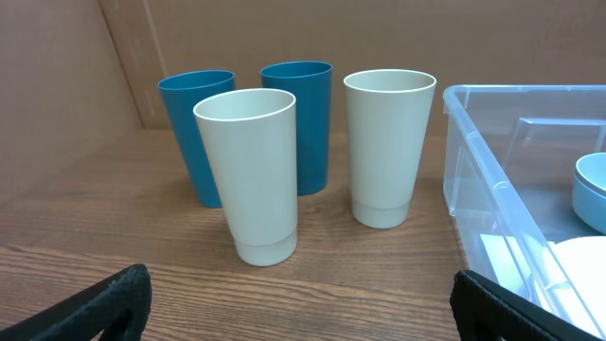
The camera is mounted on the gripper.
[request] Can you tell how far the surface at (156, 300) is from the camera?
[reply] 0.296 m
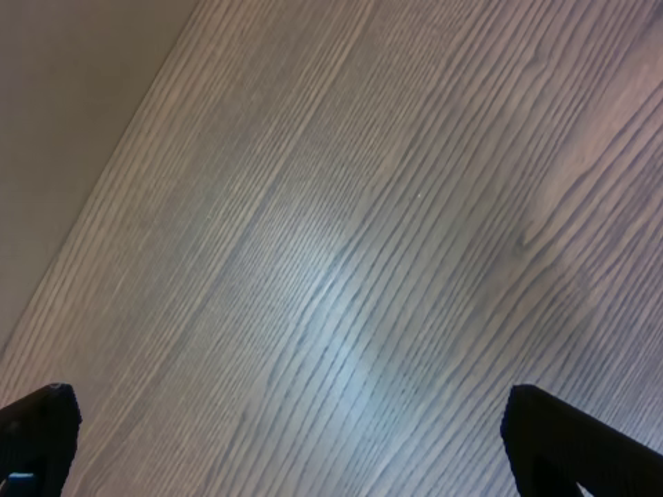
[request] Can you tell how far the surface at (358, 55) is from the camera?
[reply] 0.405 m
